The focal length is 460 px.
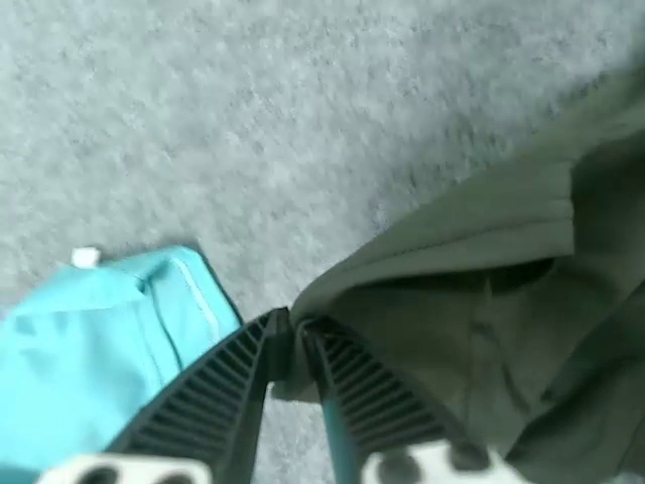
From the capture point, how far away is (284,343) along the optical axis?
0.409 ft

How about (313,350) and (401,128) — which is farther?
(401,128)

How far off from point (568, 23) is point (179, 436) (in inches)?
8.28

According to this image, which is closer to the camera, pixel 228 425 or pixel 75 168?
pixel 228 425

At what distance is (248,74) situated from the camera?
0.212 metres

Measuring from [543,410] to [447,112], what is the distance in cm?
12.5

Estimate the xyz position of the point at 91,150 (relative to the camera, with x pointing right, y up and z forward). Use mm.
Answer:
(-110, 43, 228)

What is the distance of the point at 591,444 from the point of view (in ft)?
0.550

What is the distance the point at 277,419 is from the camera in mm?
216

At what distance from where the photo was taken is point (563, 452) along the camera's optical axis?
0.554 ft

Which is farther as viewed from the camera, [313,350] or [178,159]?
[178,159]

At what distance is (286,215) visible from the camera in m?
0.212

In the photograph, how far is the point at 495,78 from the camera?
197mm

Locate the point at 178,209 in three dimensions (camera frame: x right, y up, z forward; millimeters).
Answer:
(-65, 13, 220)

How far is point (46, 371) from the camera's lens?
22.4 centimetres

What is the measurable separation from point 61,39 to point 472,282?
225mm

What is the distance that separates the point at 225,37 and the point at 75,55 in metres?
0.079

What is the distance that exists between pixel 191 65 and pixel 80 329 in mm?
137

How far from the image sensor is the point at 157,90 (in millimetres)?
218

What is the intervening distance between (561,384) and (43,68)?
0.275 meters

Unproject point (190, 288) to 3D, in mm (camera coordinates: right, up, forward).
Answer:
(-58, -24, 215)
